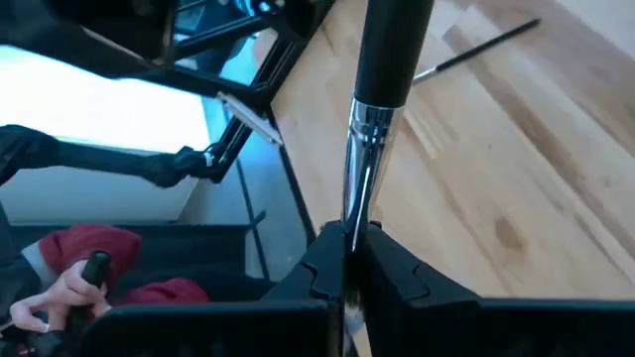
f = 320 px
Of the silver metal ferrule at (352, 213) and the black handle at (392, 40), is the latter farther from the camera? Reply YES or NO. NO
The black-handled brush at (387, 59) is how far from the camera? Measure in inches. About 2.8 inches.
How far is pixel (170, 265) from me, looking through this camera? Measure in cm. I'd say 207.4 centimeters.
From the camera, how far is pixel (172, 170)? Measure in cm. The depth is 72.1 centimeters.
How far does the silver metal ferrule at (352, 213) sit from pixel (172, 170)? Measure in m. They're about 0.722 meters apart.
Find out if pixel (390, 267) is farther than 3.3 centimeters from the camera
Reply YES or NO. YES
